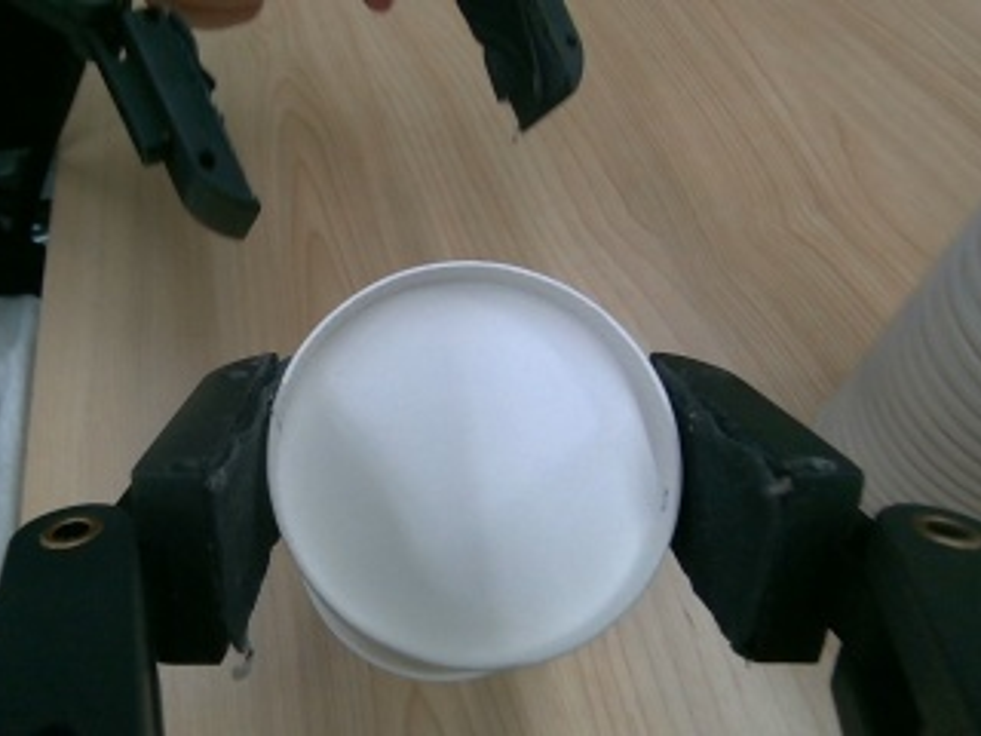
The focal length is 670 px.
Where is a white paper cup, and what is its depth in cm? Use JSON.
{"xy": [476, 458], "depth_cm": 8.7}
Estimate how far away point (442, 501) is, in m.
0.086
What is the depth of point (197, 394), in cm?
8.7
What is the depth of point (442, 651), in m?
0.080
